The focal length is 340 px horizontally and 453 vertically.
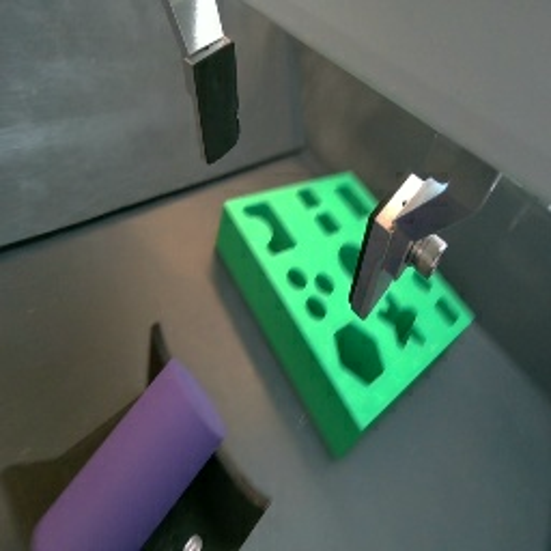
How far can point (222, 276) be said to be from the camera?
0.390 meters

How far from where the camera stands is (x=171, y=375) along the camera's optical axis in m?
0.194

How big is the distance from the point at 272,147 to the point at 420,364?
0.346 metres

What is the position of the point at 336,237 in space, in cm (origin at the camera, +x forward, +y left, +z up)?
(41.1, -8.3, 3.4)

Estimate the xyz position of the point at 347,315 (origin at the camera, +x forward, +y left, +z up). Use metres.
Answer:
(0.345, -0.080, -0.031)

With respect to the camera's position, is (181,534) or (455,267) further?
(455,267)

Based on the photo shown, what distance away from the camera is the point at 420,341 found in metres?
0.367

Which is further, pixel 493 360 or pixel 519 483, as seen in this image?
pixel 493 360

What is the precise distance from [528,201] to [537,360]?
163 millimetres

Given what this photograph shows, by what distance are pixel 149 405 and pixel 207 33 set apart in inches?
5.76

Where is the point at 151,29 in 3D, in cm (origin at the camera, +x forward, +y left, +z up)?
(41.8, 14.8, 23.2)

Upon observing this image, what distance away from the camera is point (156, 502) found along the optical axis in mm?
183

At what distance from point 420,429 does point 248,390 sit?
193mm

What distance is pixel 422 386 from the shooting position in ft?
1.301

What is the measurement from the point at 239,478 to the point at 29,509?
12.3 centimetres

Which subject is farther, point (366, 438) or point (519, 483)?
point (519, 483)

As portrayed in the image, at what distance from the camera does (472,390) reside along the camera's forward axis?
419mm

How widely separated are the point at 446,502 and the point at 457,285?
258mm

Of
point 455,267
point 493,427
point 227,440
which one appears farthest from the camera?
point 455,267

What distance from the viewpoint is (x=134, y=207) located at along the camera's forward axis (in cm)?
40.3

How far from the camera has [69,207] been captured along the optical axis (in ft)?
1.144

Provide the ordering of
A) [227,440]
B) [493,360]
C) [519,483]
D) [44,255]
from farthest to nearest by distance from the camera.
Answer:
[493,360], [519,483], [44,255], [227,440]

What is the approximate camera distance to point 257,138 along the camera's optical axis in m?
0.534
